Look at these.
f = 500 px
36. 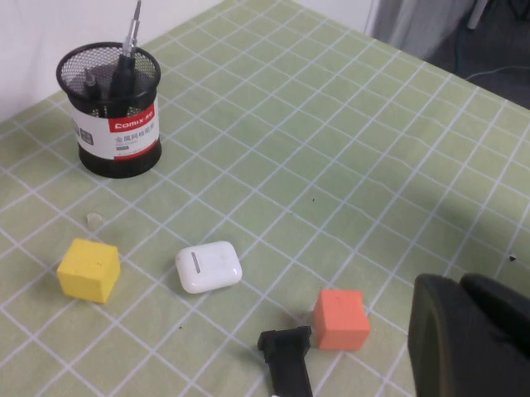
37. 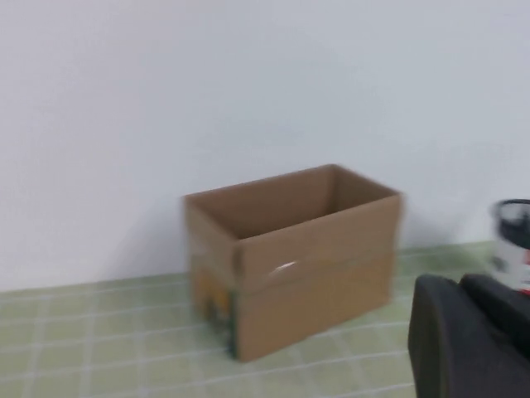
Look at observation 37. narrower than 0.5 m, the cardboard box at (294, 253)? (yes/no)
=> Yes
